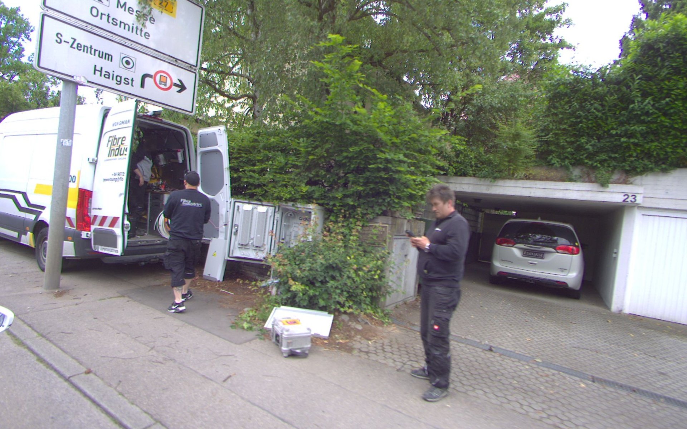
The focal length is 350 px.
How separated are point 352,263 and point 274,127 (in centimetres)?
337

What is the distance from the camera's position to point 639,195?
6795 millimetres

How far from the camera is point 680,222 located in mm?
6918

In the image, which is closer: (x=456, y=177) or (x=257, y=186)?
(x=257, y=186)

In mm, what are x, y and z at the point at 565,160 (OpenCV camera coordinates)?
(4844, -1353, 7769)

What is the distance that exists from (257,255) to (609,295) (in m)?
7.70

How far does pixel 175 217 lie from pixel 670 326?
28.0 feet

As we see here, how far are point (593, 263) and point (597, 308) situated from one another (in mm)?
5616

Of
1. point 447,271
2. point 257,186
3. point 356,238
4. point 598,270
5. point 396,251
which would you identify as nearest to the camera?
point 447,271

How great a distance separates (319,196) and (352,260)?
129cm

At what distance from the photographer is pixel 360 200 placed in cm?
527

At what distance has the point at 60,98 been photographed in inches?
1075

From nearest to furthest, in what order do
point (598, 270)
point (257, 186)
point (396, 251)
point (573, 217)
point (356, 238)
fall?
point (356, 238), point (396, 251), point (257, 186), point (598, 270), point (573, 217)

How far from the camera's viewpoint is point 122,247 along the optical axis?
14.7 feet

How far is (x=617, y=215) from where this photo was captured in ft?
27.2

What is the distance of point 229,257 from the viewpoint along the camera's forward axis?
563 cm

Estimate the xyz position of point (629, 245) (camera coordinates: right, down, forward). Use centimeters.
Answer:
(583, 42, 723)

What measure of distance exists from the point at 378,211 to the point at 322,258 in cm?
119

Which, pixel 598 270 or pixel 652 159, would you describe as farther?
pixel 598 270

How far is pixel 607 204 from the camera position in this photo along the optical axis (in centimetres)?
742

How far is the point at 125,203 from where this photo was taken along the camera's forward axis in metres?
4.48

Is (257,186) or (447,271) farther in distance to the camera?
(257,186)

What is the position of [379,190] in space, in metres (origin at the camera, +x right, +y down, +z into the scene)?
(0.49, -0.47, 5.12)
